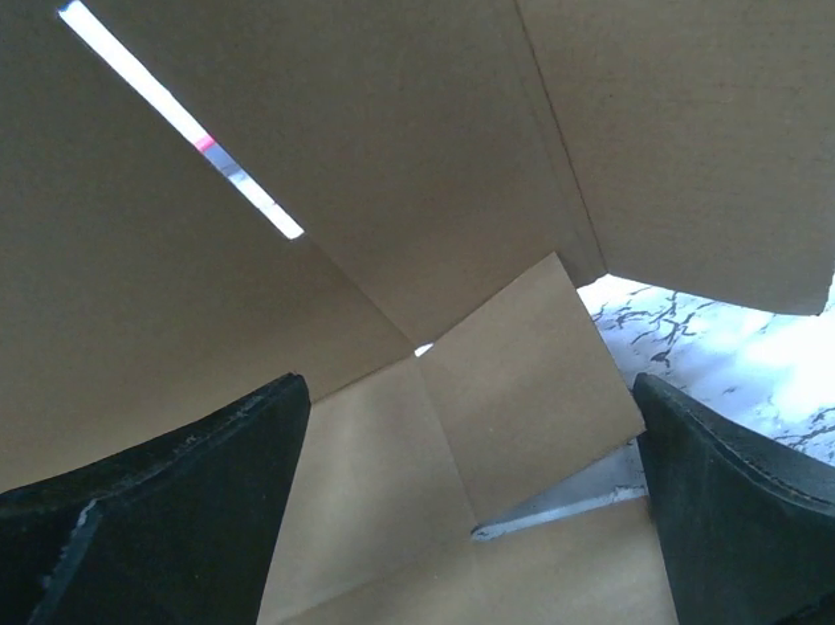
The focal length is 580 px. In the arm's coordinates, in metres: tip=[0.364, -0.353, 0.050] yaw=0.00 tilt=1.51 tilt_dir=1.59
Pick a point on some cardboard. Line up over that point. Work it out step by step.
Cardboard: at (534, 407)
Where the gripper would land: (488, 415)
Error right in the picture ≈ 0.015 m
Error up in the picture ≈ -0.001 m
Picture right, in the arm's axes = (cos(yaw), sin(yaw)) = (cos(0.00), sin(0.00)) = (1.000, 0.000)
Picture up, in the arm's axes = (-sin(yaw), cos(yaw)) = (0.000, 1.000)
Move = error right * picture right + error up * picture up = 0.015 * (1.000, 0.000) + (-0.001) * (0.000, 1.000) = (0.015, -0.001) m
Goal = tip + move = (0.364, -0.353) + (0.015, -0.001) = (0.379, -0.354) m
Distance to move = sqrt(0.015^2 + (-0.001)^2) = 0.015 m
Lined up already (within 0.02 m)? 0.015 < 0.02, so yes
